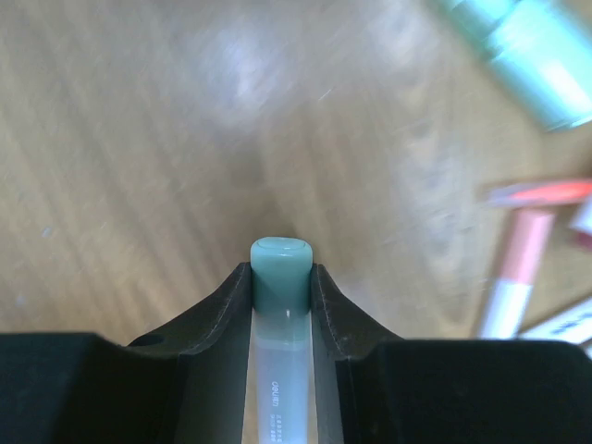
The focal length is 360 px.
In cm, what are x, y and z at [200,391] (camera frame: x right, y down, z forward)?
(-1.8, 3.0, 6.4)

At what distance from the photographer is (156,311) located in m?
0.163

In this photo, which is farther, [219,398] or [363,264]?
[363,264]

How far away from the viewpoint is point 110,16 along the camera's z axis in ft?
0.425

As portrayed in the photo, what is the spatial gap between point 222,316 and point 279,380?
7.3cm

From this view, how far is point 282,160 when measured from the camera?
144mm

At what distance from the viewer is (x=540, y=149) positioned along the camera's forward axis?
143mm

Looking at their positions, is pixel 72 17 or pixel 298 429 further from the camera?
pixel 298 429

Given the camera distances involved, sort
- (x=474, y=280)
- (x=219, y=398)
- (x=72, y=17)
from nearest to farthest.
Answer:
(x=219, y=398)
(x=72, y=17)
(x=474, y=280)

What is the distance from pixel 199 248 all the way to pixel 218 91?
0.064m

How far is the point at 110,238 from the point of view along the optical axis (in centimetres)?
15.3

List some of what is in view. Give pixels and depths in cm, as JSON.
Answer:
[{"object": "pen", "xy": [280, 351], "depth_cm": 14.5}]

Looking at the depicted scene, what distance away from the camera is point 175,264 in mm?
157

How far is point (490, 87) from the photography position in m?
0.136

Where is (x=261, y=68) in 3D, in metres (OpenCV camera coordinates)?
(-0.014, -0.059, 0.135)

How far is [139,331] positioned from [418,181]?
141mm

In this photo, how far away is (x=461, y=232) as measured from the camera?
0.153 m

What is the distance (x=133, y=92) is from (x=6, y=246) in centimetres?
8.8
